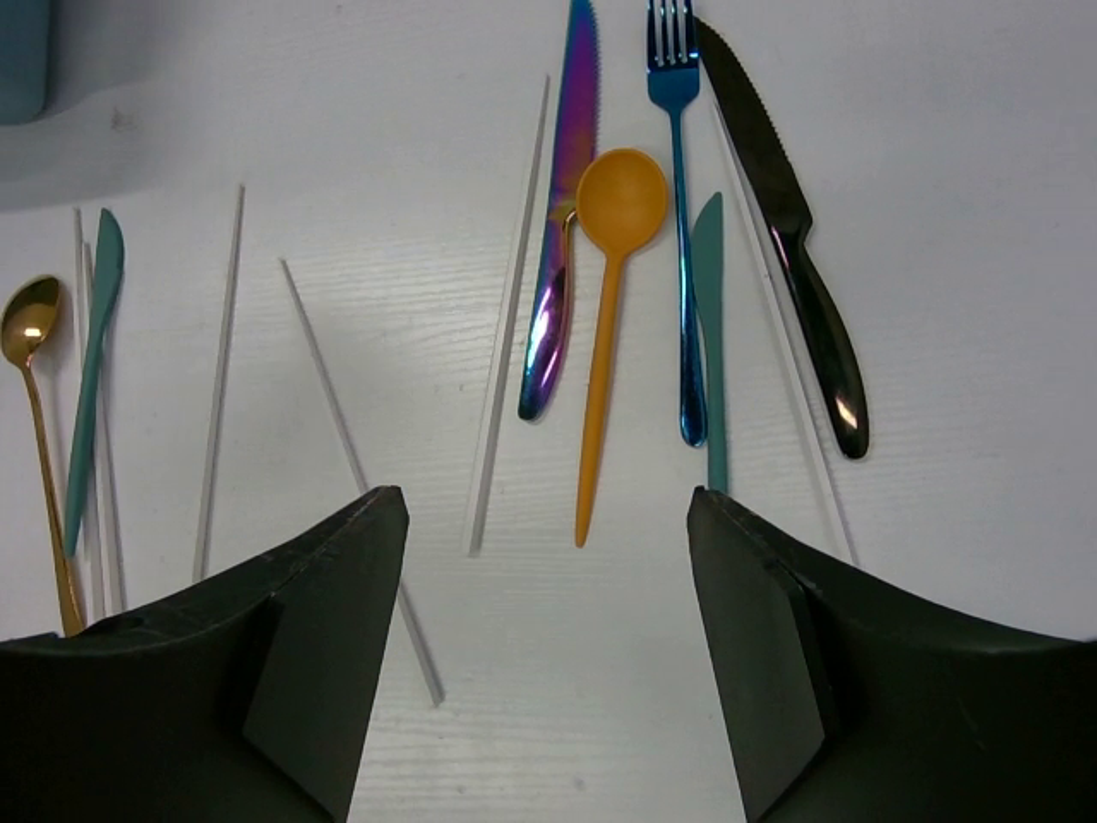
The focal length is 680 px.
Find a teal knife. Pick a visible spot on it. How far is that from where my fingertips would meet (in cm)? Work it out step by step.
Where the fingertips would meet: pixel (542, 503), depth ≈ 14.9 cm
Teal knife: pixel (108, 247), depth ≈ 36.7 cm
Forward = object depth − fingertip depth = 36.7 − 14.9 = 21.8 cm
Right of the fingertips ≈ -23.8 cm
Down from the fingertips ≈ -10.9 cm
Straight-line distance = √(forward² + right² + down²) = √(21.8² + (-23.8)² + (-10.9)²) = 34.1 cm
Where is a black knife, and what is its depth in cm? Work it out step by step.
Pixel: (772, 175)
Edge pixels: (719, 35), (867, 447)
Size in the image = √((867 − 719)² + (447 − 35)²) = 438 px
True size ≈ 19.6 cm
Depth = focal length × true size ÷ size in the image = 680 × 19.6 ÷ 438 = 30.4 cm
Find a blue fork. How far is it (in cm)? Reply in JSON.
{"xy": [672, 38], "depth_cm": 31.0}
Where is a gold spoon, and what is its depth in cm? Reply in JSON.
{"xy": [28, 321], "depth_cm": 36.5}
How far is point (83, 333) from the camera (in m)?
0.37
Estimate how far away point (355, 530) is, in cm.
11.5
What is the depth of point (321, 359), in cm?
33.4
